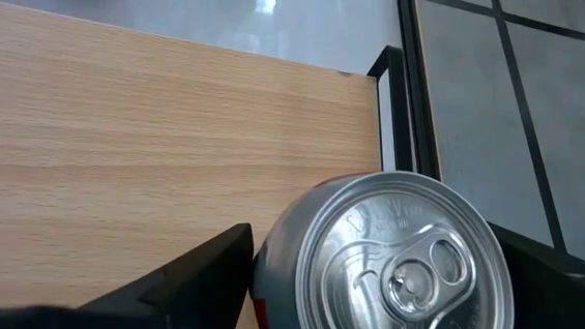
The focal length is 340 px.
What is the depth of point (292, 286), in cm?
7.7
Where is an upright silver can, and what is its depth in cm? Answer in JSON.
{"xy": [388, 274], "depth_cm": 7.8}
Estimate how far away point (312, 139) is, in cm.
22.2
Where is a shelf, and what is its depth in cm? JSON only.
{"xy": [155, 123], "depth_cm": 19.5}
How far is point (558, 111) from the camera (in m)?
1.92
